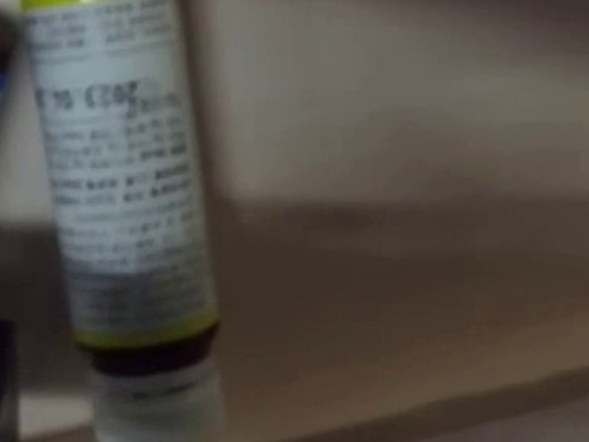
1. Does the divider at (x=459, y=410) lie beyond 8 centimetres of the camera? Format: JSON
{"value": true}
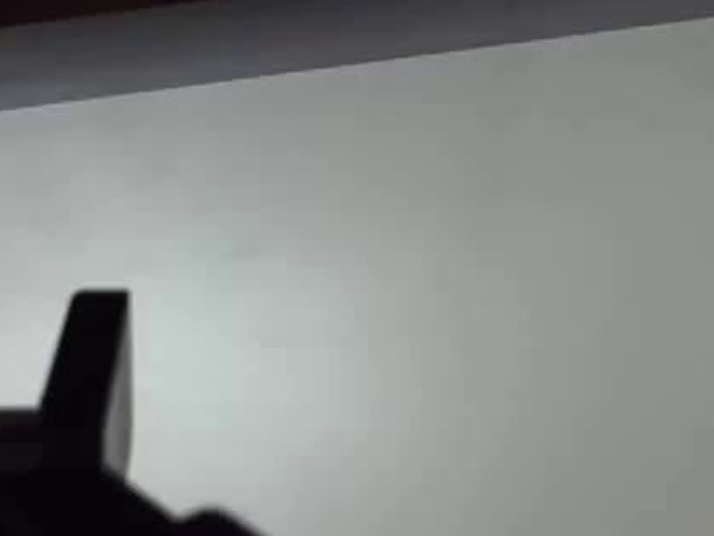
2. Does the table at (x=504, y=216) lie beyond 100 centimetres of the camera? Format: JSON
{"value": false}
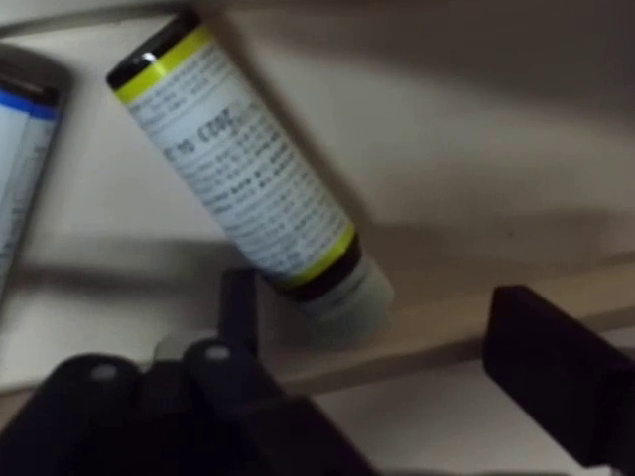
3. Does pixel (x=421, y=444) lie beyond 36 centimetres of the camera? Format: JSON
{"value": false}
